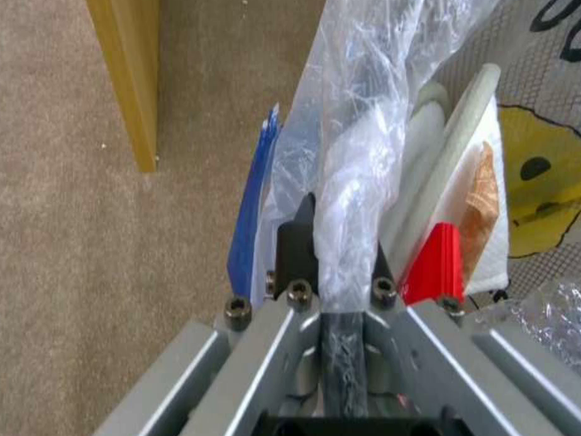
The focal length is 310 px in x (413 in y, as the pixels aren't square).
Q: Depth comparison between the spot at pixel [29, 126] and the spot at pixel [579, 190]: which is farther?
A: The spot at pixel [29, 126]
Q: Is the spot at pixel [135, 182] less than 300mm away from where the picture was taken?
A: No
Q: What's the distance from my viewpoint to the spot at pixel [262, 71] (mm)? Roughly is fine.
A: Approximately 633mm
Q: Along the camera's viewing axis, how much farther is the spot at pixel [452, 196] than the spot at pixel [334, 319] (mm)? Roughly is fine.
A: Approximately 52mm
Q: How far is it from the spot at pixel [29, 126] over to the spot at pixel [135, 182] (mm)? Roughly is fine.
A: Approximately 193mm
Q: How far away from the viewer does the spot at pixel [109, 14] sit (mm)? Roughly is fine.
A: Approximately 316mm
